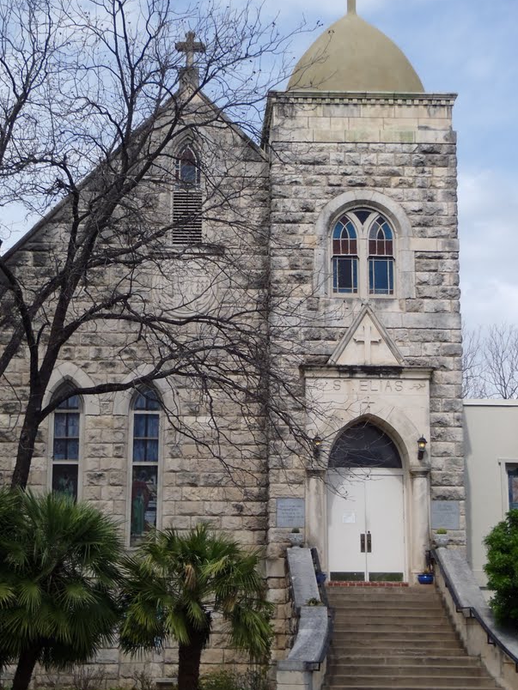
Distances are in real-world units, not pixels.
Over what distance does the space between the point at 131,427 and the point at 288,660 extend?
23.6 feet

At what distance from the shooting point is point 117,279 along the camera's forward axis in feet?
71.6

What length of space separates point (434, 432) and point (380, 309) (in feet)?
8.03

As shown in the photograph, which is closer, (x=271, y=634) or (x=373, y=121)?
(x=271, y=634)

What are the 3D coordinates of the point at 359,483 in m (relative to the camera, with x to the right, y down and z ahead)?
(1.81, 2.49, 21.12)

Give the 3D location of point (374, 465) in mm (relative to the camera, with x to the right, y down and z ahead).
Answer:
(2087, 2171, 21127)

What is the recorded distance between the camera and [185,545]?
14.9 metres

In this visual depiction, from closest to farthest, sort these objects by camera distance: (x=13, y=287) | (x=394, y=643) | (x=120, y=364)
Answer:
(x=13, y=287) < (x=394, y=643) < (x=120, y=364)

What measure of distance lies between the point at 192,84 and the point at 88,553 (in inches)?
275

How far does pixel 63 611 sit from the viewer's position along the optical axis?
13.5 m

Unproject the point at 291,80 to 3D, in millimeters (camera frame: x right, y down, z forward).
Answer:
(656, -5325, 23385)

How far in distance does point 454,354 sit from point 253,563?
7.61m

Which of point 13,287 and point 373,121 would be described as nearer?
point 13,287

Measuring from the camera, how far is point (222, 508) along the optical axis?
70.0 feet

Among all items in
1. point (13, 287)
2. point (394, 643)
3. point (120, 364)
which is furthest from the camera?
point (120, 364)

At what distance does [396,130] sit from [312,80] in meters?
1.95

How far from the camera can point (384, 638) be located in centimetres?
1837

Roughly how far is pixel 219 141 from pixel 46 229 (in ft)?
12.6

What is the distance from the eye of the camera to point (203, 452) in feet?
70.3

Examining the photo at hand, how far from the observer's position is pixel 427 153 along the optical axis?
72.1ft

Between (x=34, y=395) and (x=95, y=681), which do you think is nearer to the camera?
(x=34, y=395)

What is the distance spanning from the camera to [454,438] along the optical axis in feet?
68.8

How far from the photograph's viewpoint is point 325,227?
21701mm
